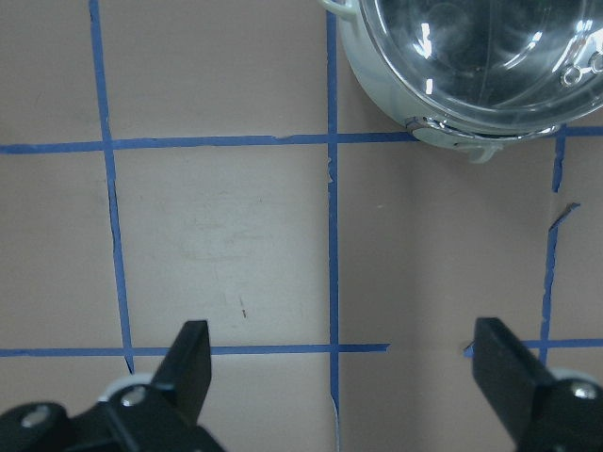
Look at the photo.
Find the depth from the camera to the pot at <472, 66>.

Approximately 0.407 m.

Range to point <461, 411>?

Approximately 0.517 m.

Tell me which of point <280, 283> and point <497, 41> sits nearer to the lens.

Point <497, 41>.

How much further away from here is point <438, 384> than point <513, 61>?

Approximately 0.111 m.

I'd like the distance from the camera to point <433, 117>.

Approximately 0.342 m.

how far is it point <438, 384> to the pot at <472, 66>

Approximately 0.348 m.

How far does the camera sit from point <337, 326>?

Approximately 0.500 m.

